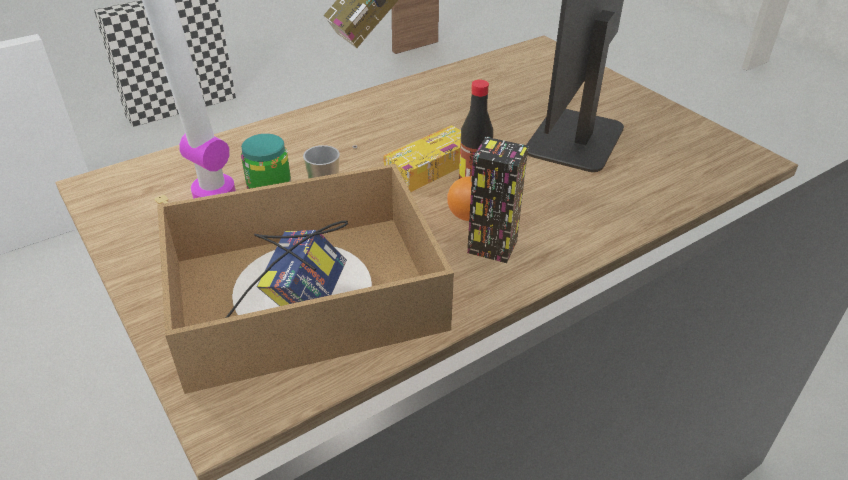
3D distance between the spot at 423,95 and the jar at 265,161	0.56 m
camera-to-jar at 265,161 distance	1.24 m
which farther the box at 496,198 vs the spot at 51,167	The spot at 51,167
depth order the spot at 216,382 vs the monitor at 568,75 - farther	The monitor at 568,75
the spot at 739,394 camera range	1.37 m
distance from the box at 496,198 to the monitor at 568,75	0.30 m
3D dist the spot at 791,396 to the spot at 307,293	1.23 m
